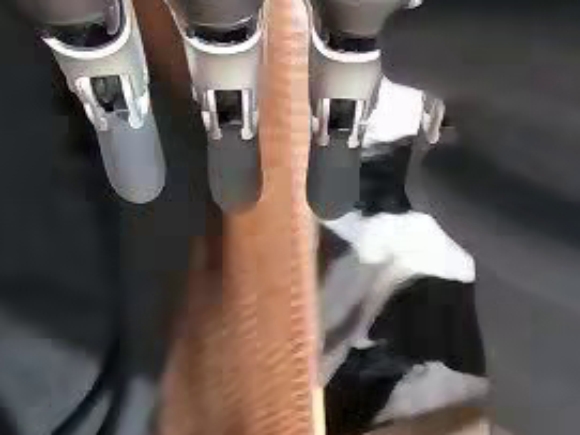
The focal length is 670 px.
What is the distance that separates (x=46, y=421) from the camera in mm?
356

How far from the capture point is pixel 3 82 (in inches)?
14.60

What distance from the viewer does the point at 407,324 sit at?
799mm

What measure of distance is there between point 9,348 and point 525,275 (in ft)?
1.104

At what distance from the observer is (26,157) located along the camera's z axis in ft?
1.220

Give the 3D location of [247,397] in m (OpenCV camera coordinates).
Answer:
(-0.030, 0.128, 0.469)

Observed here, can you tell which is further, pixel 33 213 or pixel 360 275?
pixel 360 275

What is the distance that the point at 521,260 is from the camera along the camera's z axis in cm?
6.8

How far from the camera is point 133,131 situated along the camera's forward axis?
0.158m

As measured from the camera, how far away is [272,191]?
0.455m

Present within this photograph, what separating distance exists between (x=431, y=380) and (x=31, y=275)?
0.519 meters

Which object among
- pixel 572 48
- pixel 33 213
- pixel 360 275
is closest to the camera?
pixel 572 48

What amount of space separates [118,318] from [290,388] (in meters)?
0.127

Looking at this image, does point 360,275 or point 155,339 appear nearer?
point 155,339

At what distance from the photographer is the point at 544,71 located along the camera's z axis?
6.0cm

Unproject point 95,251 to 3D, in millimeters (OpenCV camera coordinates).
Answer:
(-111, 20, 387)

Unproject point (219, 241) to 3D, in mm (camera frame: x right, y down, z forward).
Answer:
(-51, 18, 492)

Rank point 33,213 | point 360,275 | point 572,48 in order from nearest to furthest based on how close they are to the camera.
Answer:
point 572,48, point 33,213, point 360,275

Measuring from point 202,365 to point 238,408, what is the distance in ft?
0.155

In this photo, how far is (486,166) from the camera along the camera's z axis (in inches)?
2.77

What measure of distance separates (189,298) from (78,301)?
14.0cm

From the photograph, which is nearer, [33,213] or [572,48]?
[572,48]

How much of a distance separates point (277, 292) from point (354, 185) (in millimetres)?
294
